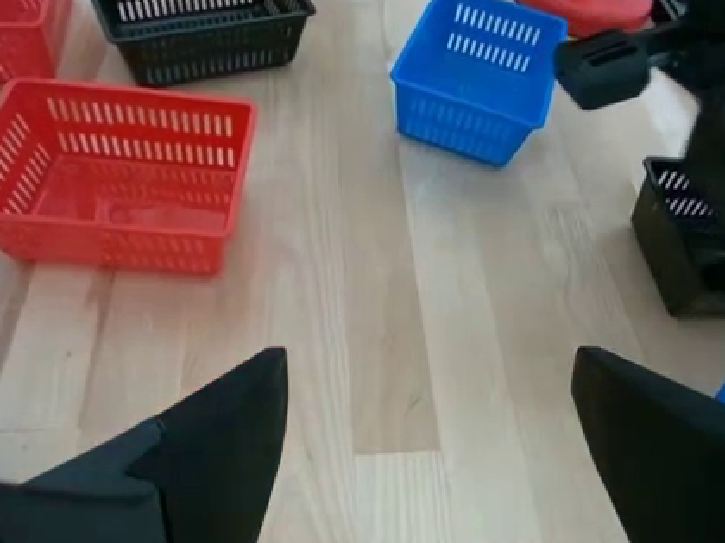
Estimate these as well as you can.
Depth to the blue basket located at <472, 74>, please. 50.0cm
distance left right from fingers to the blue basket located at <472, 74>? 7.4cm to the right
How far apart sideways are the gripper tips and the black basket located at <211, 38>, and in what direction? 13.5cm to the left
Left/right offset of the red basket located at <95, 183> with respect to the end effector? 20.0cm to the left
Is the gripper going to be short of the red basket located at <95, 183> even after moving 69cm in the direction it points? No
